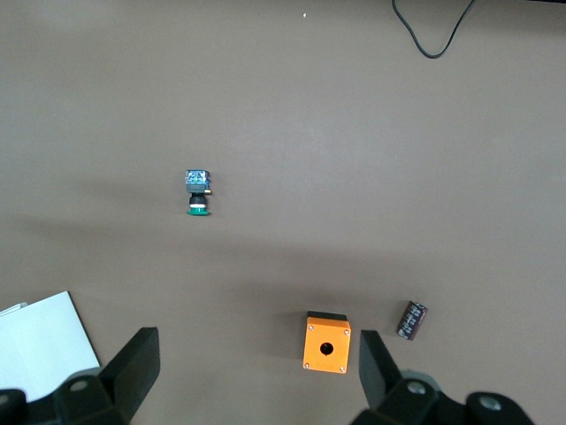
### the orange box @ column 329, row 331 how wide
I'd estimate 7cm.

